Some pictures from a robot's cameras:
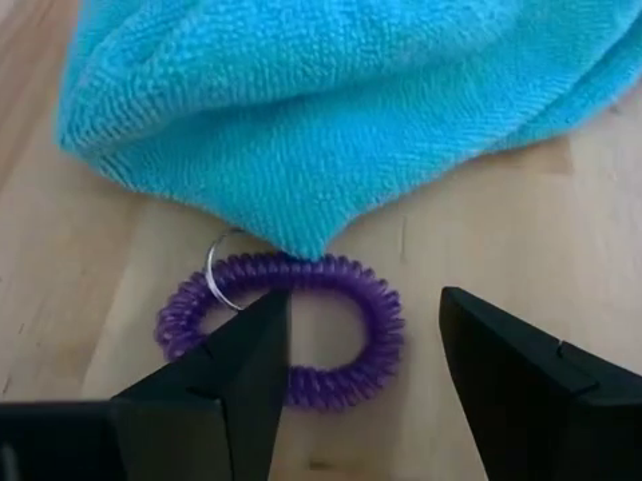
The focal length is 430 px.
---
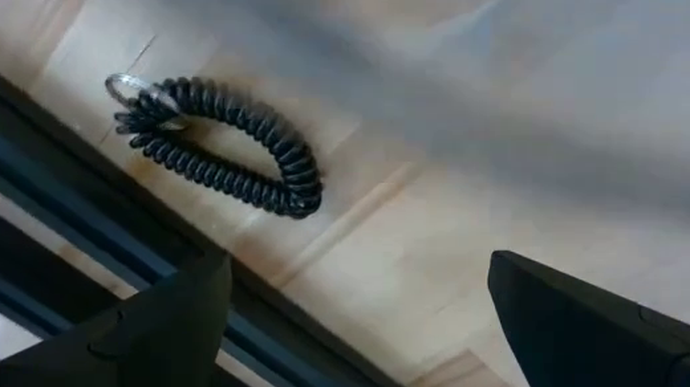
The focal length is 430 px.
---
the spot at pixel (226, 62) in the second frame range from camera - 11.8 centimetres.
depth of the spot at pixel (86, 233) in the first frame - 11.9 centimetres.
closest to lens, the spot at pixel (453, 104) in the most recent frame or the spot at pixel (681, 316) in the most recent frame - The spot at pixel (453, 104) in the most recent frame.
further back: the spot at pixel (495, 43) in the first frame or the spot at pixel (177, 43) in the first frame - The spot at pixel (495, 43) in the first frame.
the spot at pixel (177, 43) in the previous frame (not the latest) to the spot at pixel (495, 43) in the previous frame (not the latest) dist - 8.1 centimetres.
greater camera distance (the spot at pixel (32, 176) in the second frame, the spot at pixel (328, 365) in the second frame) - The spot at pixel (328, 365) in the second frame.
